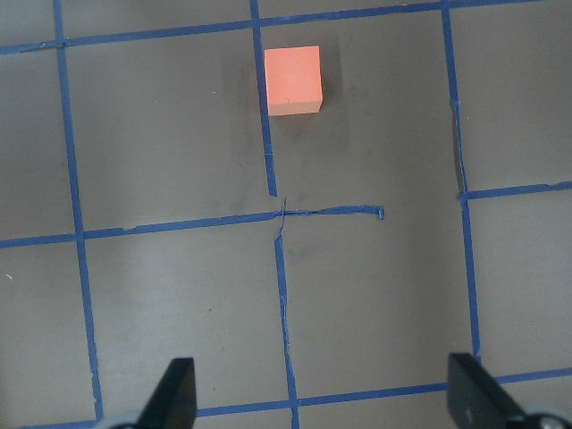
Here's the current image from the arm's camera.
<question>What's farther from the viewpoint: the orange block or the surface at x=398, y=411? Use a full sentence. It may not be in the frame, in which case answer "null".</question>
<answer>Comparing how far the orange block and the surface at x=398, y=411 are from the camera, the farther is the surface at x=398, y=411.</answer>
